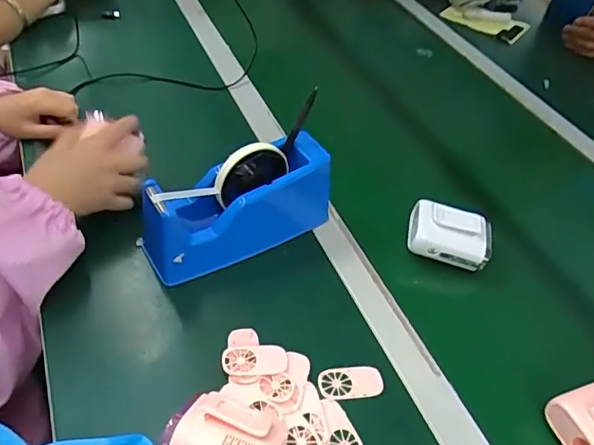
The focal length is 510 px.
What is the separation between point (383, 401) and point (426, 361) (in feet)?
0.208

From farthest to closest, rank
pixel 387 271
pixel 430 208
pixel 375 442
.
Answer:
1. pixel 387 271
2. pixel 430 208
3. pixel 375 442

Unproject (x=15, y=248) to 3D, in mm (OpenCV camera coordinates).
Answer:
(-249, 23, 442)

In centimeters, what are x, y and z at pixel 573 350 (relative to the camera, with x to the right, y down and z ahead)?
(29.8, 13.8, 56.9)

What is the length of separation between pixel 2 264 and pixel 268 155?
267mm

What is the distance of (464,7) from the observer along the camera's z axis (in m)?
1.095

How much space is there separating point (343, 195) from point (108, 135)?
0.835 meters

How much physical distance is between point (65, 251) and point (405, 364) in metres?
0.341

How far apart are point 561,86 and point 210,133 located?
0.626m

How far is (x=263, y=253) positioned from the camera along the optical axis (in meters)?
0.565

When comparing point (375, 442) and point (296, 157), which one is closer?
point (375, 442)

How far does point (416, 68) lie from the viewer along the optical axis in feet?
3.252

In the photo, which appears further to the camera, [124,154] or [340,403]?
[124,154]

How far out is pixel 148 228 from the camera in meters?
0.494

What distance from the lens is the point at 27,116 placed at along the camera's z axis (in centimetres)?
65.5

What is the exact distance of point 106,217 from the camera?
1.833 feet

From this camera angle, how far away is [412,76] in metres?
1.005

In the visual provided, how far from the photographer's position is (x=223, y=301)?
52.6 cm

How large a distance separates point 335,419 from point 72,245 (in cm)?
29.3

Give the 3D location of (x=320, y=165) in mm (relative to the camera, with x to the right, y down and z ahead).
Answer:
(24, -60, 541)

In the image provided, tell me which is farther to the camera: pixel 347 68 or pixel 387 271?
pixel 347 68

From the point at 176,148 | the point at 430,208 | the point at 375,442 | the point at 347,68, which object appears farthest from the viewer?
the point at 347,68

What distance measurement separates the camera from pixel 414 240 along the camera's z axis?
56.9 cm
